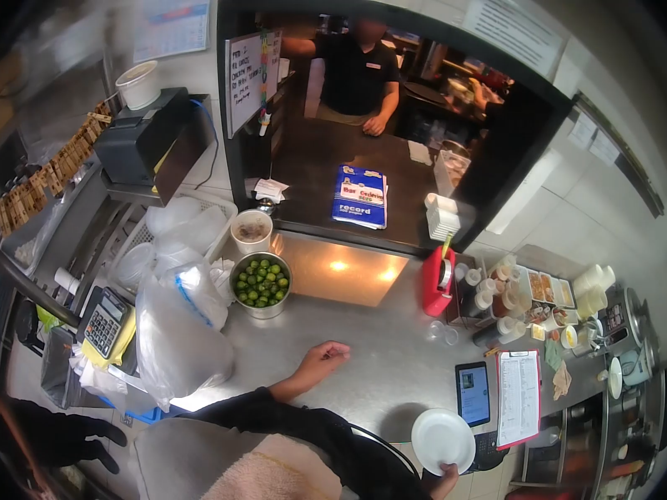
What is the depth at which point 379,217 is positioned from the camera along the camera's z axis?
84.5cm

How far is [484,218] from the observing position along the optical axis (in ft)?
2.296

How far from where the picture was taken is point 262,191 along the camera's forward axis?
79.9 cm

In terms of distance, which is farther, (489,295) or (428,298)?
(428,298)

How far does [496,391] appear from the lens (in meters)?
0.603

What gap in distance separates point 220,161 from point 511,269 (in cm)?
94.6

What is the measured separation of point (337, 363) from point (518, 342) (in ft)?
2.260

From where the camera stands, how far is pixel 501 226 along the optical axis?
68.8cm

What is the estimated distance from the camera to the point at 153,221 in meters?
0.645

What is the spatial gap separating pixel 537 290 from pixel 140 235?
1422 mm

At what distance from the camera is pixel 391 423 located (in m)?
0.553

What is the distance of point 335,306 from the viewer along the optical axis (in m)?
0.722

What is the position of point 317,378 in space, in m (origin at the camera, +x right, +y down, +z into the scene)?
(-0.033, 0.255, 0.466)

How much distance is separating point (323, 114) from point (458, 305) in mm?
1212

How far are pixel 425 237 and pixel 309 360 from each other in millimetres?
577

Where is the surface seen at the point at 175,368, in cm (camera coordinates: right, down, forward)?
(-24.2, 17.9, 30.7)

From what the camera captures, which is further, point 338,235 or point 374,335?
point 338,235

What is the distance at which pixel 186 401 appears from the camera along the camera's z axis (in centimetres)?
46.1

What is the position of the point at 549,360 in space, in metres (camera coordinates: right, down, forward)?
(0.852, 0.433, 0.672)

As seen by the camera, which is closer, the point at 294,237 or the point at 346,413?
the point at 346,413

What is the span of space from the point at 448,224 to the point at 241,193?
65.4cm
